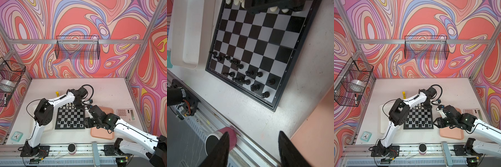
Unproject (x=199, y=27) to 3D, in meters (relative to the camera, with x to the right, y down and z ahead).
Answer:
(-0.187, -0.194, 0.351)

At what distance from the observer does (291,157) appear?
0.06 m

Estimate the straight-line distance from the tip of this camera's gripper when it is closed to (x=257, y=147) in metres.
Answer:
0.18

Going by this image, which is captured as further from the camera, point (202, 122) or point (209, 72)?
point (202, 122)

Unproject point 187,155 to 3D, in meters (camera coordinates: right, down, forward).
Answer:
(-0.261, 0.276, 0.393)

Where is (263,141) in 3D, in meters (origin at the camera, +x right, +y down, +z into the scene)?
(0.032, 0.137, 0.234)

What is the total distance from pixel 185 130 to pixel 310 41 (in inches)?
20.28

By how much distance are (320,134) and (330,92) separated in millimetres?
77

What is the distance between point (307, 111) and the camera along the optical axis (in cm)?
18.6

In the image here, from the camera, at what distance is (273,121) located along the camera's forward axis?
0.723 ft

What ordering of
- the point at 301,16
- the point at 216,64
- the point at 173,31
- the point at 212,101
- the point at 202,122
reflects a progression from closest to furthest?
the point at 301,16, the point at 216,64, the point at 212,101, the point at 202,122, the point at 173,31

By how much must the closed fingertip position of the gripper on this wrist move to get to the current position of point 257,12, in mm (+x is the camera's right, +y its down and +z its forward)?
(7, -136, 26)

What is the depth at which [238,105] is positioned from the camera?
0.27 m

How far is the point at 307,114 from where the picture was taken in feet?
0.61

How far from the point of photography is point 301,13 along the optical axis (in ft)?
0.57

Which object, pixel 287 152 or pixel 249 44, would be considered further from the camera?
pixel 249 44

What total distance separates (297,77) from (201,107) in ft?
1.10

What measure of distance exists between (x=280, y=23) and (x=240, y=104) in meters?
0.21

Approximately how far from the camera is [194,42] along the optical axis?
0.37 m

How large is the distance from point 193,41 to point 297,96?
408mm

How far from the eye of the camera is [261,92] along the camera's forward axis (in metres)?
0.21

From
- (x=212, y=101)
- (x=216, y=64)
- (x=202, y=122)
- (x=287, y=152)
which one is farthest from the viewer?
(x=202, y=122)

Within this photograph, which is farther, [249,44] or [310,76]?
[249,44]

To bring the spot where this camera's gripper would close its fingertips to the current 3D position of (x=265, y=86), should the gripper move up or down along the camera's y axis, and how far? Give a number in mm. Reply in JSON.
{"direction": "up", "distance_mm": 44}

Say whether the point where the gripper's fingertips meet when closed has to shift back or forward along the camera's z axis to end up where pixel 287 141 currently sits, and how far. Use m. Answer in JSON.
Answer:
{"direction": "back", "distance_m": 0.019}

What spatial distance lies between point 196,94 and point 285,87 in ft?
1.09

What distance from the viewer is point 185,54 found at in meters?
0.40
